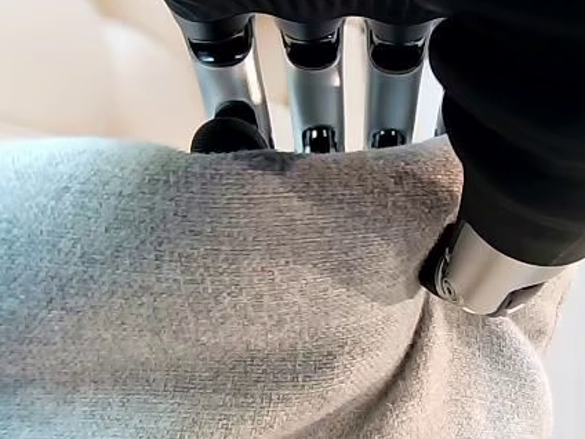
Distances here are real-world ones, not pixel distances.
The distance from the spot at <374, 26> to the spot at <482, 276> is 6.1cm.
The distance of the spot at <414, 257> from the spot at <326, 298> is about 2.0cm.
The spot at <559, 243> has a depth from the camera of 6.5cm.
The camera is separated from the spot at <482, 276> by 7.6cm.
